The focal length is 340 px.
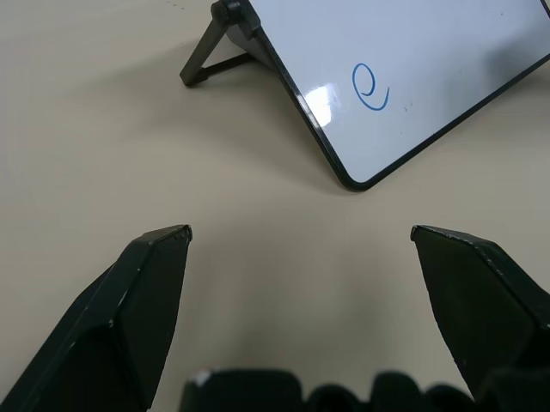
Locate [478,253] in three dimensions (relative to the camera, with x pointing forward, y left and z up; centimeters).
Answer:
(7.3, -4.4, -1.0)

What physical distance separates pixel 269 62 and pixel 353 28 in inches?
2.55

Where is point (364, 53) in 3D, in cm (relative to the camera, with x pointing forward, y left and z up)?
(20.7, -5.6, 9.6)

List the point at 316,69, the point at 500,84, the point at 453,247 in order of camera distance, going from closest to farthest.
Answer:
the point at 453,247
the point at 316,69
the point at 500,84

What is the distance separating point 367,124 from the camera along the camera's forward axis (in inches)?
7.79

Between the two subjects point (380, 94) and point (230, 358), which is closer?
point (230, 358)

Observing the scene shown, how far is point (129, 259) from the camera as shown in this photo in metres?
0.07

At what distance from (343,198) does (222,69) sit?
154 mm

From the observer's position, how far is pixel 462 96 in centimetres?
23.4

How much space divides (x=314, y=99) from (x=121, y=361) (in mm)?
162

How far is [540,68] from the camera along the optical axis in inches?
11.56

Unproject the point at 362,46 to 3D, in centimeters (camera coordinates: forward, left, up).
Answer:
(20.7, -5.4, 10.0)

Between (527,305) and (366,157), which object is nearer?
(527,305)

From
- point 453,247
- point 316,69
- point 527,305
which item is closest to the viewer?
point 527,305

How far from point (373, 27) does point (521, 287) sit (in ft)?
0.66

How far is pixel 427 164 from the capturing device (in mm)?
208

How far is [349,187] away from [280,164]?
4.4 centimetres

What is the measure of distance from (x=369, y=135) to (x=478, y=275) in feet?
0.45

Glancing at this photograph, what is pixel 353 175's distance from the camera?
18.7 centimetres

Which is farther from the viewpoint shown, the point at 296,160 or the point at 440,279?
the point at 296,160

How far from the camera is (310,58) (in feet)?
0.63

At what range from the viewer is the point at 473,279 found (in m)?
0.07

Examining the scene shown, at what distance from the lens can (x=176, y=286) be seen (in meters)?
0.09
